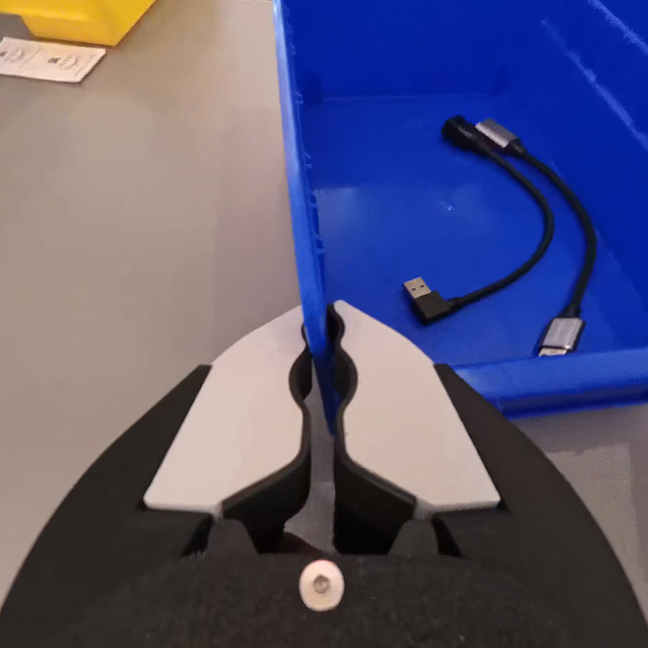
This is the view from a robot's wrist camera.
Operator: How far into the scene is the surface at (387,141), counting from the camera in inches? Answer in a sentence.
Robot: That's 11.1 inches.
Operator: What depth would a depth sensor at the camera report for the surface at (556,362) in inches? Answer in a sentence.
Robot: The depth is 5.1 inches.
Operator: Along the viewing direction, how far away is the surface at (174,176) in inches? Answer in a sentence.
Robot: I'd estimate 10.4 inches.
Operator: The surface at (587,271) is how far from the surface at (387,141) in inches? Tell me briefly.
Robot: Somewhere around 6.5 inches.
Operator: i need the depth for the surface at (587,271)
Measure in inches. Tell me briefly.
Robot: Approximately 8.4 inches.
